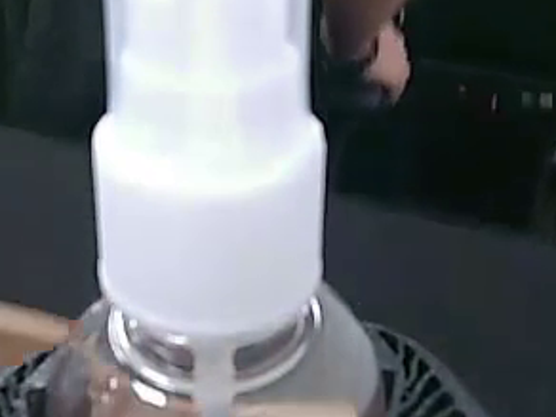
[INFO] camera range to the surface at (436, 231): 0.33m
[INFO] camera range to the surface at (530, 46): 1.52m
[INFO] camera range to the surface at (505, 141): 1.49m
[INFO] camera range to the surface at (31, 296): 0.27m
